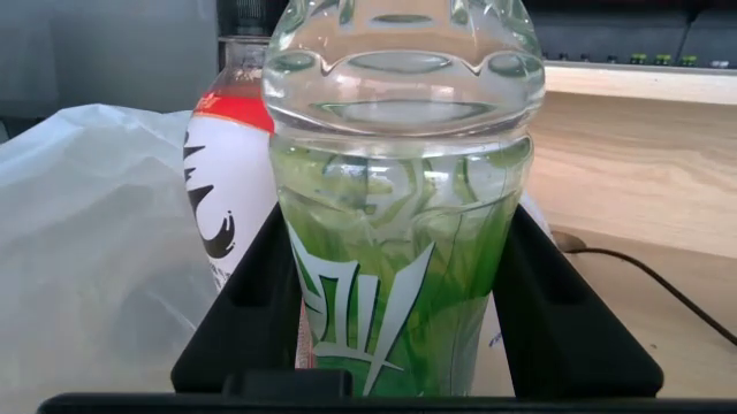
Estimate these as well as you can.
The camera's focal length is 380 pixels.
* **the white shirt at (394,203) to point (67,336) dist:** No white shirt in view
* **the bag at (93,230) range from camera:** 18 centimetres
* **nearest pick (point (78,281), point (605,143)):** Point (78,281)
